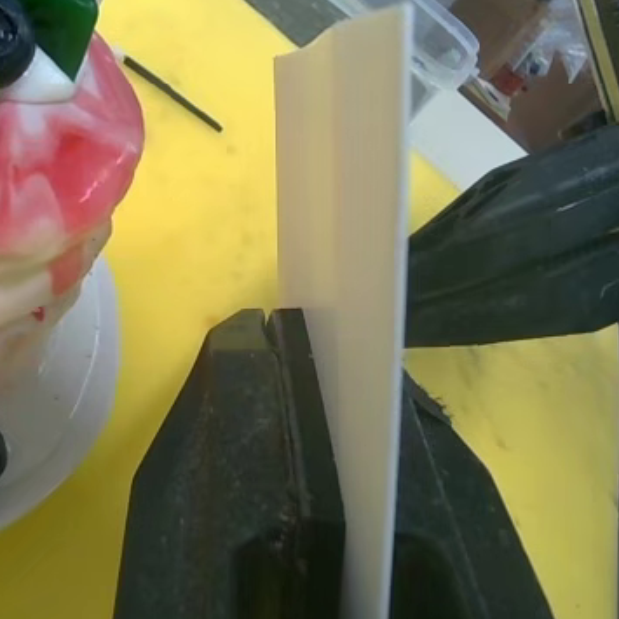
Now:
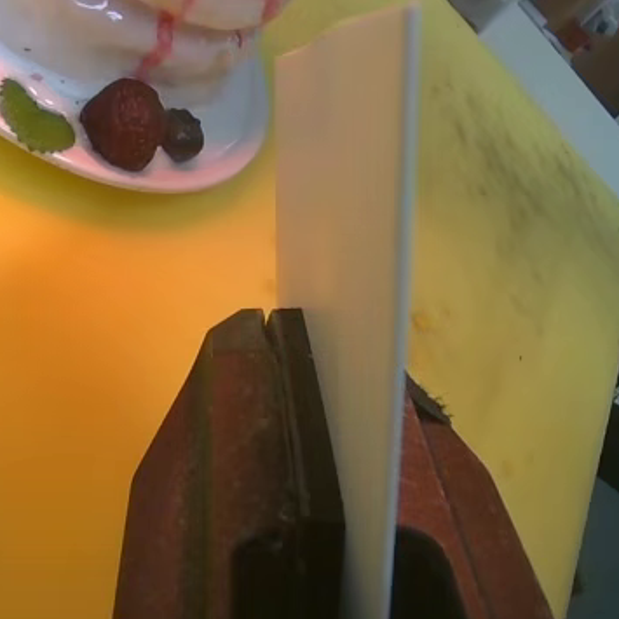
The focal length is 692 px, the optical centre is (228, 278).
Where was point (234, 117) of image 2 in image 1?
[67, 382]
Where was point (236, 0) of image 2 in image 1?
out of view
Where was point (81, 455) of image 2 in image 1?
out of view
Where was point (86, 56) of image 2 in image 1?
out of view
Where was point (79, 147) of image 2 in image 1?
out of view
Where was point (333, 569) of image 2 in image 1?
on the gripper
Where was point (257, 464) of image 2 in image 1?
on the gripper
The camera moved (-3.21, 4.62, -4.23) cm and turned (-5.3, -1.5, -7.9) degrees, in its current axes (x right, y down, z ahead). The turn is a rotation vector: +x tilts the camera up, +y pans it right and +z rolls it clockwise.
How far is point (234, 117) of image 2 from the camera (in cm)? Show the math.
Match in image 1: (67, 382)
Lens distortion: small
Without the rotation = (67, 382) rotated by (5.3, 1.5, 7.9) degrees = (79, 296)
Shift in y = 296 - 117 = 179 px
Pixels from centre = 296 - 278 = 18 px
Depth = (focal length * move down - pixels from centre * move ahead) / shift = (692 * 4.62 - 18 * (-4.23)) / 179 = (3197.04 - (-76.14)) / 179 = 3273.18 / 179 = 18.3 cm
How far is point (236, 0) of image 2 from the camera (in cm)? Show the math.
Match in image 1: out of view, so can't triangulate
Depth by eye ≈ 14.3 cm
